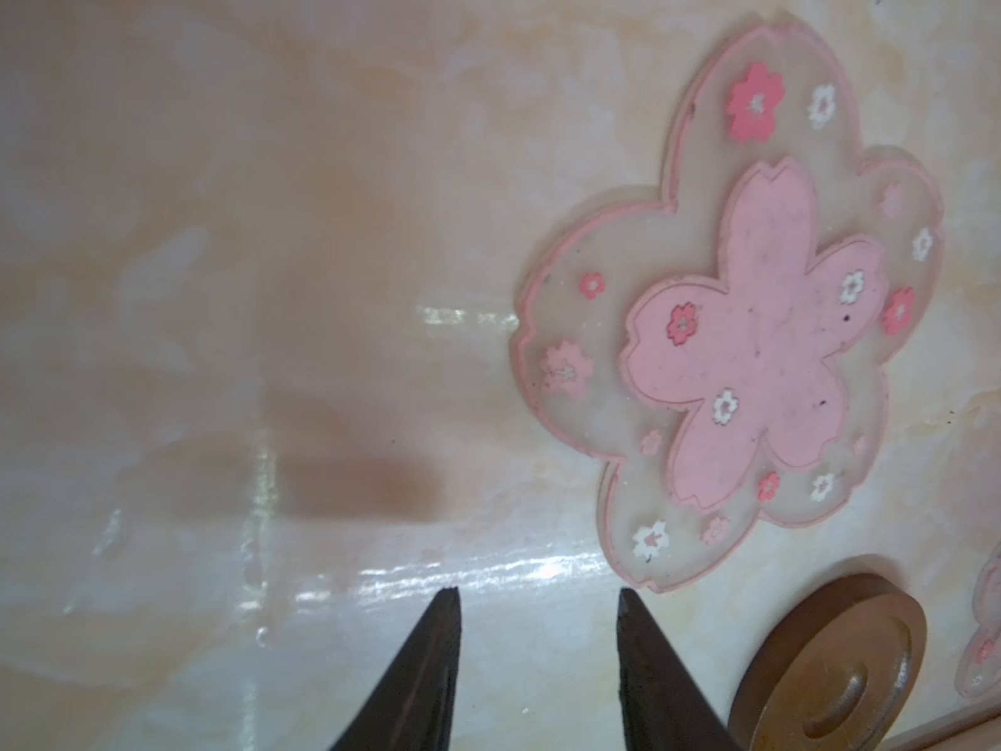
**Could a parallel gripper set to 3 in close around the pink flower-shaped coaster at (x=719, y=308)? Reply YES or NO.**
NO

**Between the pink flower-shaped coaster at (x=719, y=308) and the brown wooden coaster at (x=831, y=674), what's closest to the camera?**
That would be the pink flower-shaped coaster.

